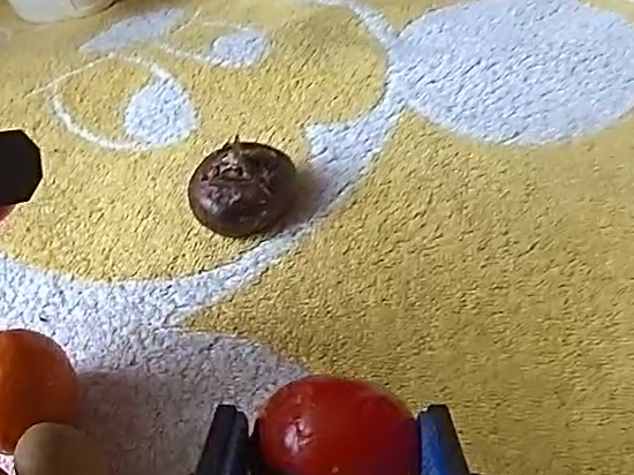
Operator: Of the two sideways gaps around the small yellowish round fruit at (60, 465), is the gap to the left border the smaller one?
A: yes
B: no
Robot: A
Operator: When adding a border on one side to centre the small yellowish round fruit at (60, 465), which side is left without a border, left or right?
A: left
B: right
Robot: B
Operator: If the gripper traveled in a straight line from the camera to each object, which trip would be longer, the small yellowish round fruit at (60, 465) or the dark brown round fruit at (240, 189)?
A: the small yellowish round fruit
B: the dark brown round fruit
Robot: B
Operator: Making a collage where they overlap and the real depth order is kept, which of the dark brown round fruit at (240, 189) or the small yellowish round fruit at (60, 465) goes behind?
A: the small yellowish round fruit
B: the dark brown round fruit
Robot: B
